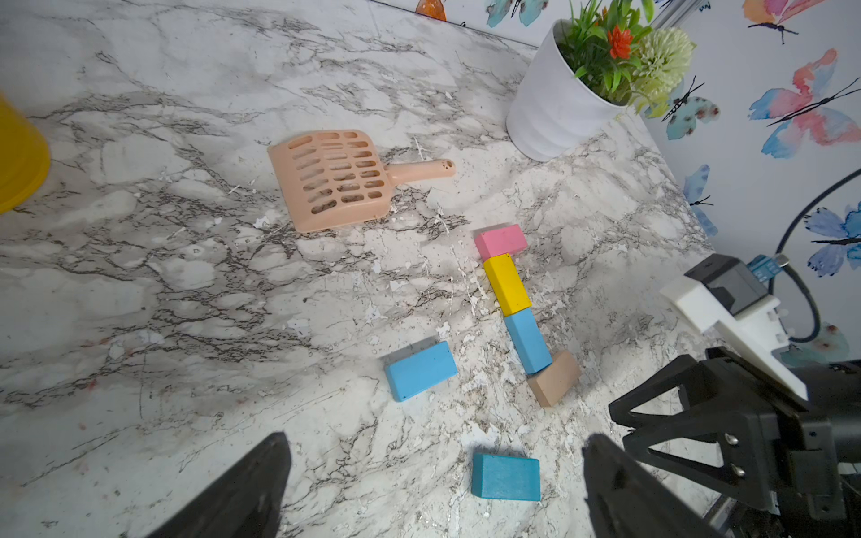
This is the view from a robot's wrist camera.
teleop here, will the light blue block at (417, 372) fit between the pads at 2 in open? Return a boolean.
True
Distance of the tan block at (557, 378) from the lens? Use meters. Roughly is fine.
0.31
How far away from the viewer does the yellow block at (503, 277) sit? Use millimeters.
320
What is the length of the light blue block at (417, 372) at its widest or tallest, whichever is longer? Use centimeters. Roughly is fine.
6
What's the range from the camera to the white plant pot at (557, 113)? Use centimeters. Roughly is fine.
37
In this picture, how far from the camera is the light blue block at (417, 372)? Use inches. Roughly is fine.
10
